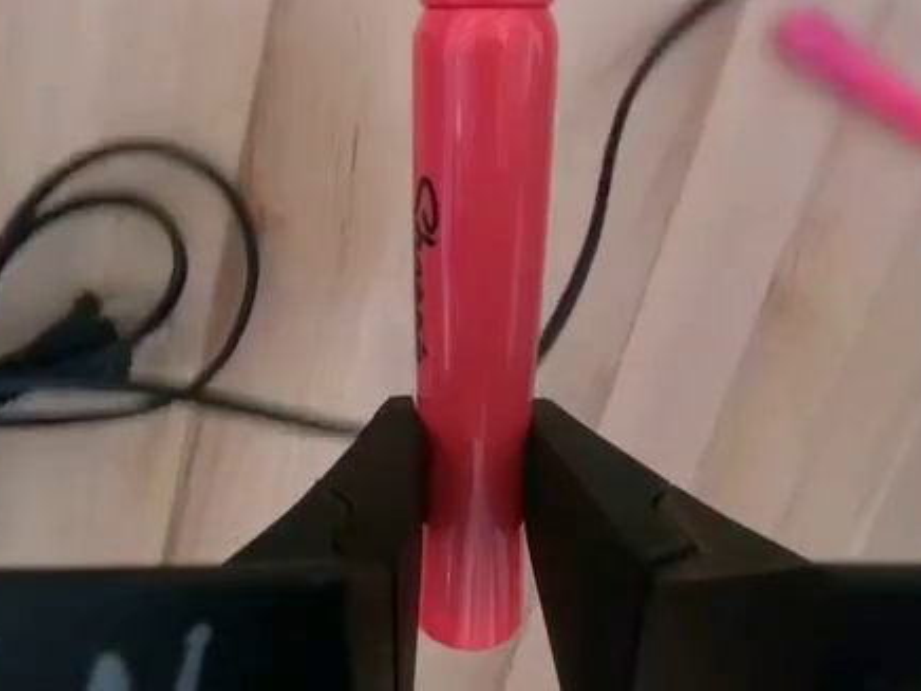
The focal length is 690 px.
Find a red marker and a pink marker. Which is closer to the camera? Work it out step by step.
Red marker: pixel (484, 49), depth ≈ 7.4 cm
Pink marker: pixel (818, 47), depth ≈ 21.4 cm
Compare the depths: 7.4 < 21.4
Answer: red marker
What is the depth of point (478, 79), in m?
0.075
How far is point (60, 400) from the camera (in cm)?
20.0
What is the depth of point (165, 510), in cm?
22.4
